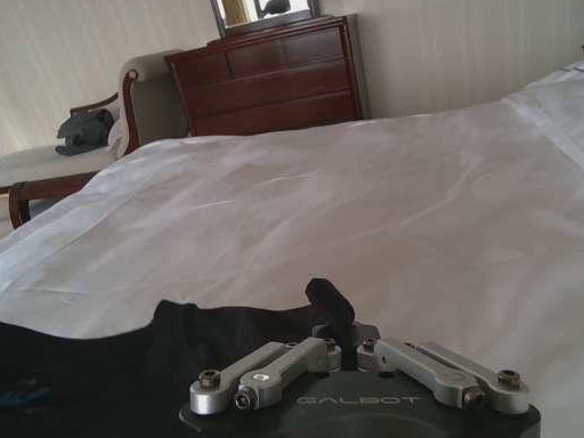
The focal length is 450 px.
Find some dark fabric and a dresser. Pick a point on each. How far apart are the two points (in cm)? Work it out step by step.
Dark fabric: at (83, 132), depth ≈ 302.2 cm
Dresser: at (286, 78), depth ≈ 268.9 cm
Difference across the image ≈ 143.2 cm
Depth difference = 302.2 - 268.9 = 33.3 cm
Total distance = √(difference across the image² + depth difference²) = √(143.2² + 33.3²) = 147.0 cm
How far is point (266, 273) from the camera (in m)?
0.561
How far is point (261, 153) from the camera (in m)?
1.086
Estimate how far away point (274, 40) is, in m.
2.606
